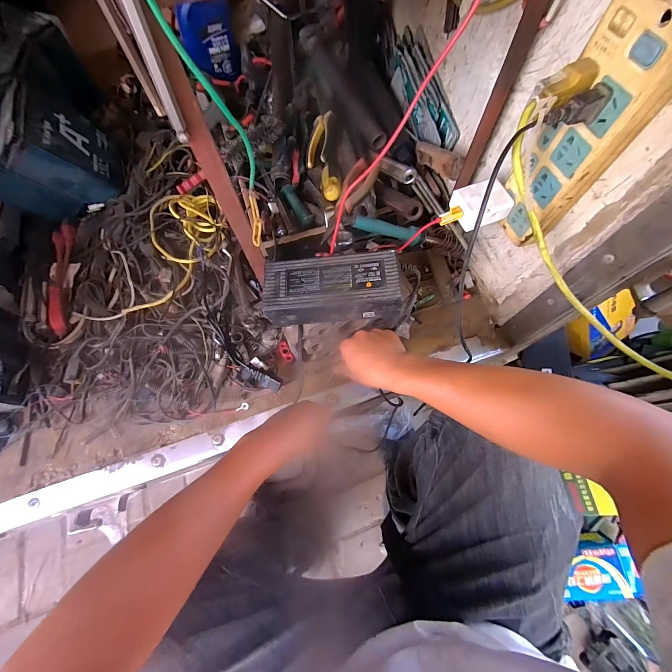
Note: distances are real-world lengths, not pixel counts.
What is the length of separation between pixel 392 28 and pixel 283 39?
208 mm

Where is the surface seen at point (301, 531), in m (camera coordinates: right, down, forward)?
(-0.079, 0.443, 0.672)

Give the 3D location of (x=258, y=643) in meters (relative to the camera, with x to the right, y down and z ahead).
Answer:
(-0.080, 0.316, 0.304)

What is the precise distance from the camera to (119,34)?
205mm

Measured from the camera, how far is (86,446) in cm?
49.5

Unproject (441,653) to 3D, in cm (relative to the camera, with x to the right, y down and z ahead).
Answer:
(8.6, 26.0, 24.2)

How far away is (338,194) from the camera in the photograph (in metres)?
0.50

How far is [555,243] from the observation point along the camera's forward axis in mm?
379

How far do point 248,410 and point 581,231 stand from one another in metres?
0.53

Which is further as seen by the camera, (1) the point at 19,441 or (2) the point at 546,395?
(1) the point at 19,441

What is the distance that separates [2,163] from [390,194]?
0.69 m

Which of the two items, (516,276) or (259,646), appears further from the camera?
(516,276)

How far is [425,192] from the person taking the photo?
52.9cm

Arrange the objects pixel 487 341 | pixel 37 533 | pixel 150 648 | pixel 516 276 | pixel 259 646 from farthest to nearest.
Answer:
pixel 37 533, pixel 487 341, pixel 516 276, pixel 259 646, pixel 150 648

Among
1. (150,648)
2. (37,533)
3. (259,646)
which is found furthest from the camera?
(37,533)

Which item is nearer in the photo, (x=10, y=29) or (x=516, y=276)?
(x=516, y=276)

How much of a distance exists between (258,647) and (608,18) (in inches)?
25.25

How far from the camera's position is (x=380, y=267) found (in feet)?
1.17

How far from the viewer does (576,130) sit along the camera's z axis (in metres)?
0.28

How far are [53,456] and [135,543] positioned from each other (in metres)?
0.41

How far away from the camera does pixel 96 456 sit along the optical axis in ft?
1.60

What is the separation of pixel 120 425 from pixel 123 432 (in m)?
0.01

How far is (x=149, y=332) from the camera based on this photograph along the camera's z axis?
0.55 m
